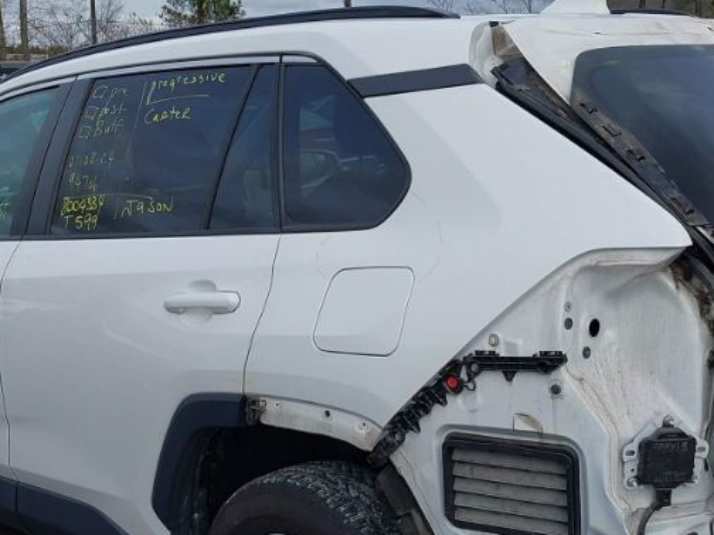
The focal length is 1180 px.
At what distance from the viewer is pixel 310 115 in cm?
307

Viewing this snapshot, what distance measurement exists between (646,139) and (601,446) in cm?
75

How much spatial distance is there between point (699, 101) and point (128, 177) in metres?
1.61

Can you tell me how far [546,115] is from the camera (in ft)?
8.79

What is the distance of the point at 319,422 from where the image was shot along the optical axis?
276cm

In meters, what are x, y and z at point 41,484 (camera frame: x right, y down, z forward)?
(-0.98, 0.68, 3.65)

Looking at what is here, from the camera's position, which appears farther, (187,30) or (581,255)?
(187,30)

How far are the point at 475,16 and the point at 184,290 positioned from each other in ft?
3.35

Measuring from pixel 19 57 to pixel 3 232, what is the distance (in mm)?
32830

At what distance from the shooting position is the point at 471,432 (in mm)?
2503

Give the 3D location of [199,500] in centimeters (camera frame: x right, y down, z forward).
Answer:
(-44, 64, 323)

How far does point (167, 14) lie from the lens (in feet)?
102

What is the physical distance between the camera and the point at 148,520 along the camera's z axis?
3.28 meters

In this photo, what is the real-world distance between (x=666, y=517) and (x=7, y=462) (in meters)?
2.23

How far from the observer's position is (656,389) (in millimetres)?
2429

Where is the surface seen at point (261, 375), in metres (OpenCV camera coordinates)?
(-0.23, 0.26, 2.86)

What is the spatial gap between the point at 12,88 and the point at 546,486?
253 centimetres

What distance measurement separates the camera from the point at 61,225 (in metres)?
3.62

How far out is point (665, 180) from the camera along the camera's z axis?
8.47ft

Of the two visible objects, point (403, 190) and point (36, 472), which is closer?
point (403, 190)
